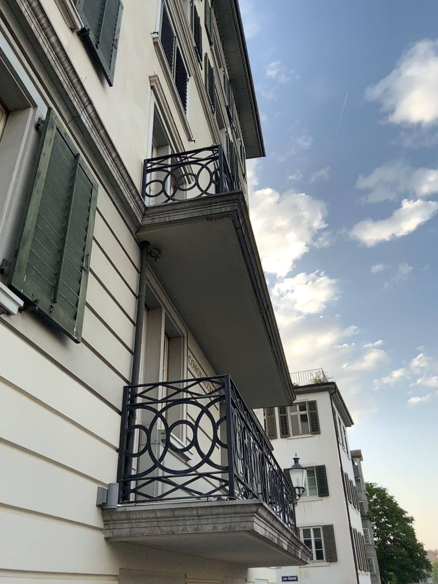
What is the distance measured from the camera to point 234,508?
313cm

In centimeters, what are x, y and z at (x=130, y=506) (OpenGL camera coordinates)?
(-58, -140, -317)

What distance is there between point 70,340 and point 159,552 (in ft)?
7.14

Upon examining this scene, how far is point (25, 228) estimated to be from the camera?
2.72m

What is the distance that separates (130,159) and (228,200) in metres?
1.17

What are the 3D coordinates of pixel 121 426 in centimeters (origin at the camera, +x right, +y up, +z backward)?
(-75, -104, -371)

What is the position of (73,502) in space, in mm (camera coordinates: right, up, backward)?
(-866, -1246, -2873)

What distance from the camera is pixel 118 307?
13.4 ft

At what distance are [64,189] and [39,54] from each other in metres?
0.87

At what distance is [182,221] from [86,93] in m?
1.34

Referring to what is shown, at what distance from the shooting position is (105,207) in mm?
3961

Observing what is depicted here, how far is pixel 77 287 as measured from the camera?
3.17 metres

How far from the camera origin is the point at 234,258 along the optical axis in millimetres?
4988

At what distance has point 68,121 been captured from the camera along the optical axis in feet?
11.1

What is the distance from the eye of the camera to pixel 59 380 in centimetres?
291

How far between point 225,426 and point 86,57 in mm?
3380

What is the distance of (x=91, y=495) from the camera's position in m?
3.11

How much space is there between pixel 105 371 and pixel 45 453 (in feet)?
3.27
